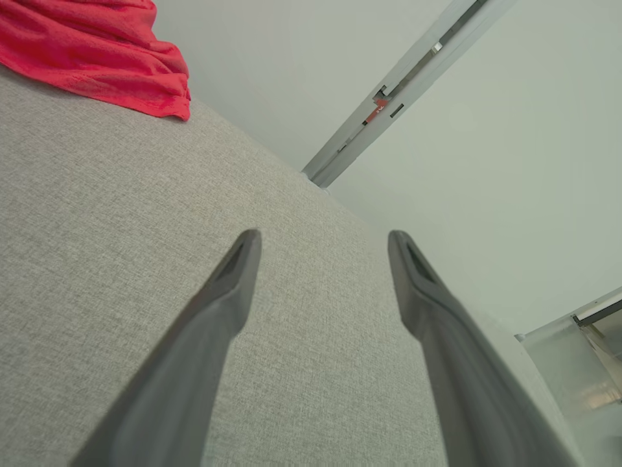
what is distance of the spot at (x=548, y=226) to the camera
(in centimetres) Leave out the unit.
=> 83.1
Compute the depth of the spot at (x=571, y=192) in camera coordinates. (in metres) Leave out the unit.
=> 0.763
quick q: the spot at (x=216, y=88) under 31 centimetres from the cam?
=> no
